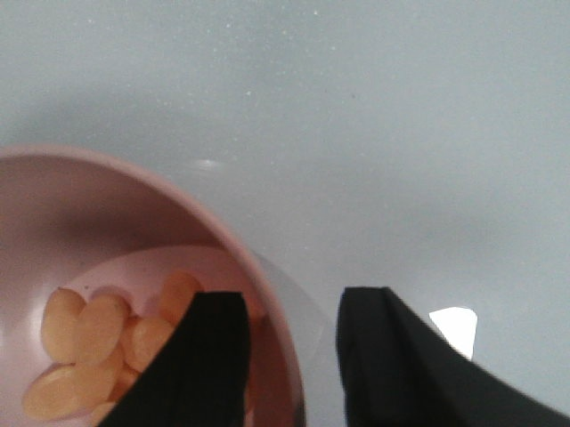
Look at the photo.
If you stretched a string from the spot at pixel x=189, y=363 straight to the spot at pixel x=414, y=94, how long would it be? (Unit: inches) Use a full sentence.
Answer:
The actual distance between the spot at pixel x=189, y=363 and the spot at pixel x=414, y=94 is close to 4.4 in.
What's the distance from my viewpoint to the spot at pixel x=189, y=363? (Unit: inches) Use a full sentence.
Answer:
In camera coordinates, the spot at pixel x=189, y=363 has a depth of 3.3 in.
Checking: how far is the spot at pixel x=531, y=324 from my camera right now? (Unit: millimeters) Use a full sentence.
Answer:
In this image, the depth of the spot at pixel x=531, y=324 is roughly 151 mm.
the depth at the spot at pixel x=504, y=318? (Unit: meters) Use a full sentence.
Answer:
The estimated depth of the spot at pixel x=504, y=318 from the camera is 0.152 m.
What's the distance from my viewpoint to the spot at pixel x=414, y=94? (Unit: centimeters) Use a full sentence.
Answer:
The z-distance from the camera to the spot at pixel x=414, y=94 is 14.8 cm.
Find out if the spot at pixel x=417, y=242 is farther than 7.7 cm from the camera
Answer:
yes
